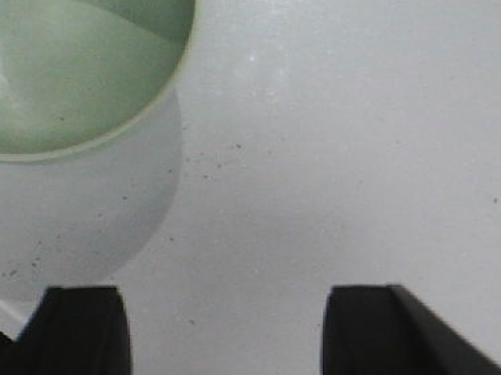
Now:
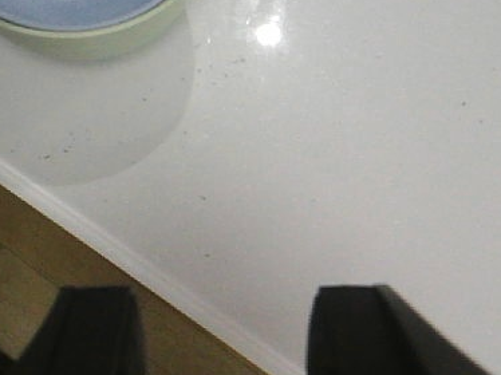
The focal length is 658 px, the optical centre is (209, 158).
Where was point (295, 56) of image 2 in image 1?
[299, 140]
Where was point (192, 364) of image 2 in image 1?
hidden
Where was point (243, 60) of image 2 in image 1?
[238, 147]
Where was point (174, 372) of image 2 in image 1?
hidden
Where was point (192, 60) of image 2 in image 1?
[180, 148]
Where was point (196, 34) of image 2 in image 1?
[184, 114]
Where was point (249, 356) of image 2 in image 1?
out of view
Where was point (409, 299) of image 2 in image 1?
out of view
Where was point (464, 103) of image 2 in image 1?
[493, 196]
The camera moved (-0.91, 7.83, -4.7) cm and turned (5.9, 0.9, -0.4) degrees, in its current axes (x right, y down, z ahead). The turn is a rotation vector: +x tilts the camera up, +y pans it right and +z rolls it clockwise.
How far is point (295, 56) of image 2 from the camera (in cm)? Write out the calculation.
In image 1: (299, 140)
Lens distortion: small
With the camera's turn undone = (299, 140) rotated by (-5.9, -0.9, 0.4) degrees = (289, 208)
Disparity in y = 208 - 56 = 152 px
Pixels from centre = 208 - 158 = 50 px
Depth = (focal length * move down - pixels from centre * move ahead) / disparity = (658 * 7.83 - 50 * (-4.7)) / 152 = (5152.14 - (-235)) / 152 = 5387.14 / 152 = 35.4 cm
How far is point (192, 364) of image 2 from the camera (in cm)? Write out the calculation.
In image 1: hidden, so can't triangulate
Depth by eye ≈ 104.4 cm
